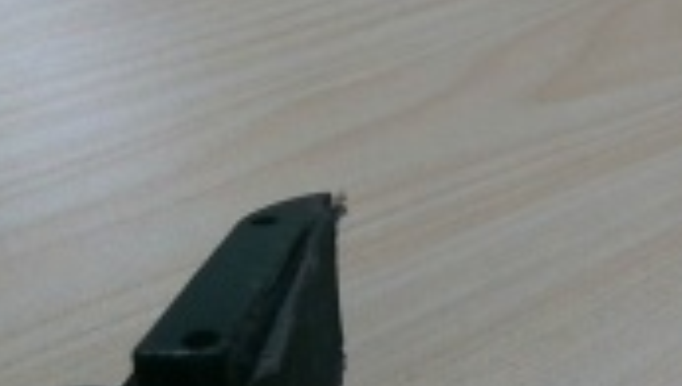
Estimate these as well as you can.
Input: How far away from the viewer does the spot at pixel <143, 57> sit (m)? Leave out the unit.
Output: 0.234
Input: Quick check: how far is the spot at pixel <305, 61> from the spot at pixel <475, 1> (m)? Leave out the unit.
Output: 0.056
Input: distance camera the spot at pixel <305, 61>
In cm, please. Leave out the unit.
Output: 23.1
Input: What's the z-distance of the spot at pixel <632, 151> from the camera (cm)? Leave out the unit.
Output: 20.0
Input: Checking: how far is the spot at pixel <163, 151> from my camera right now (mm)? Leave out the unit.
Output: 208
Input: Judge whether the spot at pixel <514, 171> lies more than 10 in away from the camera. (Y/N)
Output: N
